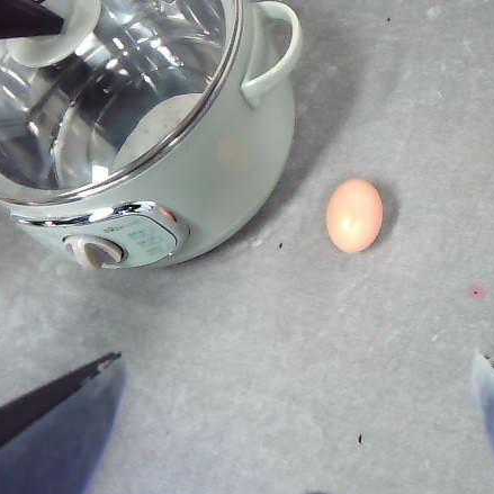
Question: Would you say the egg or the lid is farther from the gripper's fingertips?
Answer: lid

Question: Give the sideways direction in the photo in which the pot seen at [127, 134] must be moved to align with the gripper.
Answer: right

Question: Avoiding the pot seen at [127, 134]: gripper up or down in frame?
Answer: down

